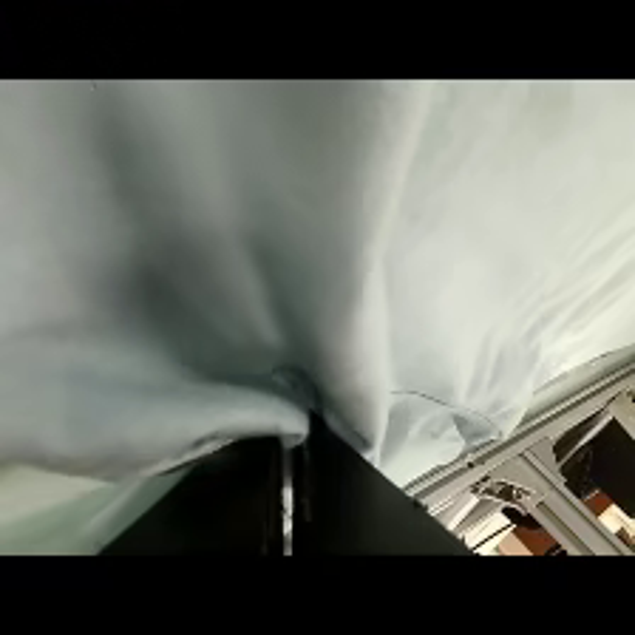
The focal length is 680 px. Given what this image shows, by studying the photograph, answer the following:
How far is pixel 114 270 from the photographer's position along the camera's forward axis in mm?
109

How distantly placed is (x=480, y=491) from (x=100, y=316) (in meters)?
0.339

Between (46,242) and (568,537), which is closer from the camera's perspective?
(46,242)

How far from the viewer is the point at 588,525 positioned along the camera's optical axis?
0.412m

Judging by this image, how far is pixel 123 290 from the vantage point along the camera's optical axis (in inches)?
4.45

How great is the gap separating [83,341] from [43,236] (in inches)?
0.91

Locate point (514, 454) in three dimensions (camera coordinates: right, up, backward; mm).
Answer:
(130, -76, -405)

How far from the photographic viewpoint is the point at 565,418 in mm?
441

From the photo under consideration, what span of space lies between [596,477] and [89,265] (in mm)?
617

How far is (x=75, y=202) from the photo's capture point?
96 mm

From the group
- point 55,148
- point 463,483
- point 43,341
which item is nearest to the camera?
point 55,148

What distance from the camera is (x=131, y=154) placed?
0.096m

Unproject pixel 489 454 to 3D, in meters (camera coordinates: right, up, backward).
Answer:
(0.112, -0.074, -0.395)

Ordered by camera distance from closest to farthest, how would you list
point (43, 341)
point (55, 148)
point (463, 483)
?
point (55, 148), point (43, 341), point (463, 483)

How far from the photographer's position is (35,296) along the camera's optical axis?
10.3 centimetres

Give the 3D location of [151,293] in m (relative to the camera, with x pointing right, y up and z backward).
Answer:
(-0.025, 0.006, -0.117)

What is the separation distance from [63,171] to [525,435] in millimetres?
375

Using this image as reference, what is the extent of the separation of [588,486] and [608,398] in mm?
180

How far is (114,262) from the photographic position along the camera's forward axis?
0.108m

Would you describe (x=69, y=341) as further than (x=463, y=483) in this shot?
No

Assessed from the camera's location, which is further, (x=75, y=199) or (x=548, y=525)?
(x=548, y=525)

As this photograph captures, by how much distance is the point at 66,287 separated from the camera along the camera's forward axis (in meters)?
0.106
